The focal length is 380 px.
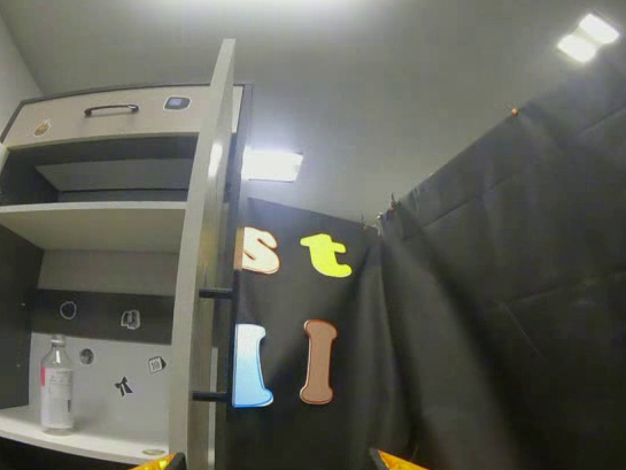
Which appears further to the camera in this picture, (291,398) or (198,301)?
(291,398)

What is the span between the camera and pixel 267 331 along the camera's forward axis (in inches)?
42.47

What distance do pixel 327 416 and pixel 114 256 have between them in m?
0.86

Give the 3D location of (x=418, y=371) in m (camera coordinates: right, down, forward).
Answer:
(0.365, 0.499, 1.102)

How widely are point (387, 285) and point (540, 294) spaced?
674mm

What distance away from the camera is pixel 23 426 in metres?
0.41

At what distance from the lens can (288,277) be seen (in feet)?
4.04

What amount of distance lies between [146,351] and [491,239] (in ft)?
3.31

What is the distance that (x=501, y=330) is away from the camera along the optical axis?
90.8 centimetres

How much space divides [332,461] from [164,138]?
115.1 cm

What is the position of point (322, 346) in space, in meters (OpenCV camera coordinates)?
(0.035, 0.410, 1.141)

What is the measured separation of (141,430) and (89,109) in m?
0.83

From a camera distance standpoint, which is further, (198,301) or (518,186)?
(518,186)

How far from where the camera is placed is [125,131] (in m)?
0.64

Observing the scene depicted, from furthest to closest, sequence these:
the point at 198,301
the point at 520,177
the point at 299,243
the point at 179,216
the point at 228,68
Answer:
the point at 299,243, the point at 520,177, the point at 179,216, the point at 228,68, the point at 198,301

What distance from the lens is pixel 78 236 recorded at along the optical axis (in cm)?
69.0

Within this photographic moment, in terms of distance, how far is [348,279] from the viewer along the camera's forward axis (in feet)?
4.45

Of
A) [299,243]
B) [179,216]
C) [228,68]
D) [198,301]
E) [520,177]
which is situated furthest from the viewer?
[299,243]

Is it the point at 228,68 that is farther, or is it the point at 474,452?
the point at 474,452

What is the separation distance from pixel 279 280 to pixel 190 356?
93.7 cm

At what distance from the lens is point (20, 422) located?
1.409 ft

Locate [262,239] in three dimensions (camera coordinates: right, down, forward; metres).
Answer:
(-0.175, 0.017, 1.270)

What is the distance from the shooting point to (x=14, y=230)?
623 millimetres
